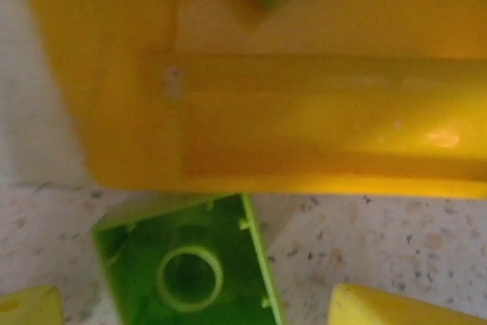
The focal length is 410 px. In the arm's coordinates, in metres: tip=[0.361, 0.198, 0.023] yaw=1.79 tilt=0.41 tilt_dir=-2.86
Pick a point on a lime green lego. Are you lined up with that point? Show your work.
Lime green lego: pixel (204, 296)
Going straight down, the gripper lands at: (194, 306)
Gap right in the image: about 0.002 m
Gap up in the image: about 0.007 m
Image right, in the arm's axes = (cos(yaw), sin(yaw)) = (cos(1.79), sin(1.79)) = (-0.217, 0.976)
Image up, in the arm's axes = (-sin(yaw), cos(yaw)) = (-0.976, -0.217)
Move = gap right * image right + gap up * image up = 0.002 * (-0.217, 0.976) + 0.007 * (-0.976, -0.217) = (-0.007, 0.000) m
Target = tip + move = (0.361, 0.198) + (-0.007, 0.000) = (0.354, 0.198) m
Distance to move = sqrt((-0.007)^2 + 0.000^2) = 0.007 m
Lined up (within 0.02 m)? 0.007 < 0.02, so yes
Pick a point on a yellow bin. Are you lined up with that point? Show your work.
Yellow bin: pixel (378, 83)
Going straight down, the gripper lands at: (194, 306)
Gap right in the image: about 0.026 m
Gap up in the image: about 0.046 m
Image right, in the arm's axes = (cos(yaw), sin(yaw)) = (cos(1.79), sin(1.79)) = (-0.217, 0.976)
Image up, in the arm's axes = (-sin(yaw), cos(yaw)) = (-0.976, -0.217)
Move = gap right * image right + gap up * image up = 0.026 * (-0.217, 0.976) + 0.046 * (-0.976, -0.217) = (-0.051, 0.015) m
Target = tip + move = (0.361, 0.198) + (-0.051, 0.015) = (0.310, 0.213) m
Distance to move = sqrt((-0.051)^2 + 0.015^2) = 0.053 m
Lined up (within 0.02 m)? 0.053 >= 0.02, so no
